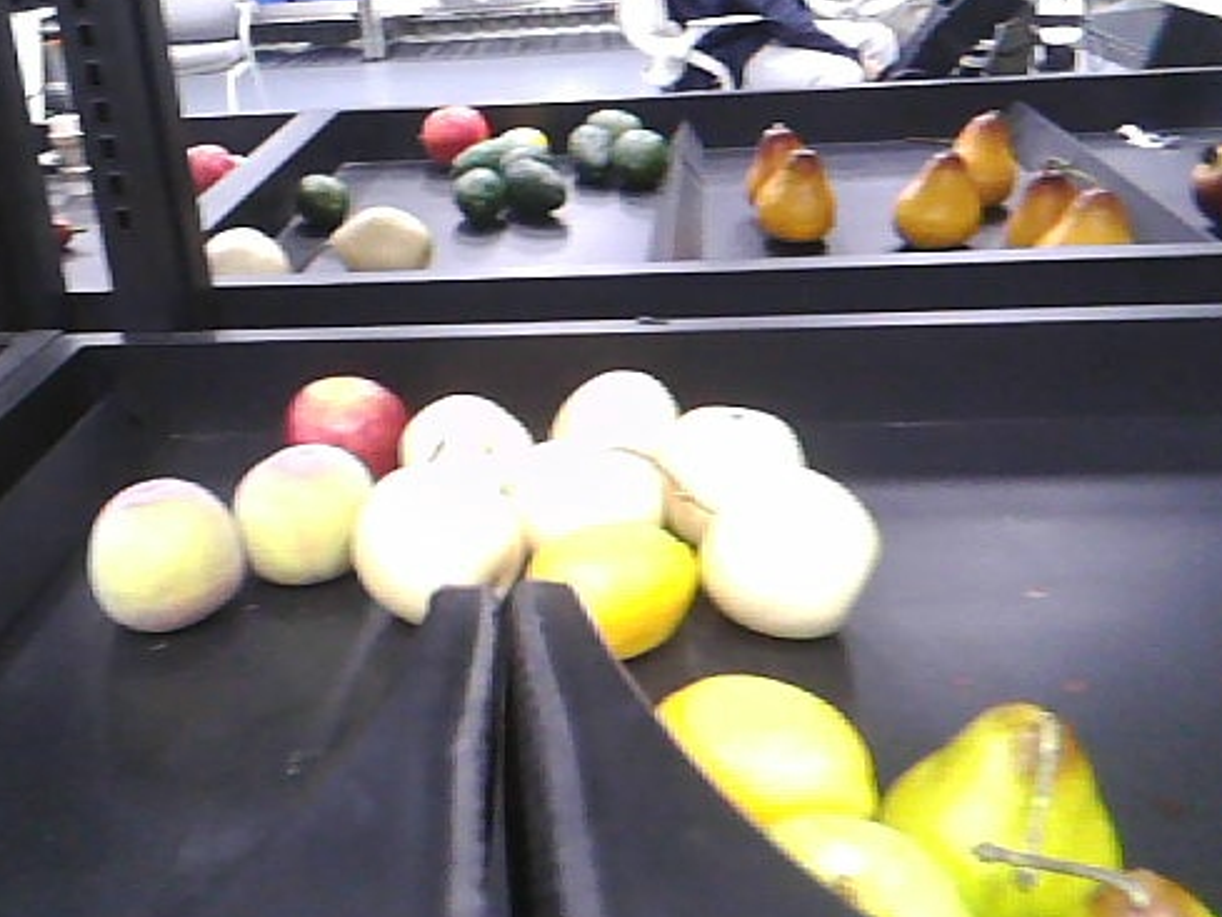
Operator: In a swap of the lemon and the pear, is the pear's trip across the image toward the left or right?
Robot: left
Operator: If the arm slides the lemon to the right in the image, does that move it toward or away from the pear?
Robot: toward
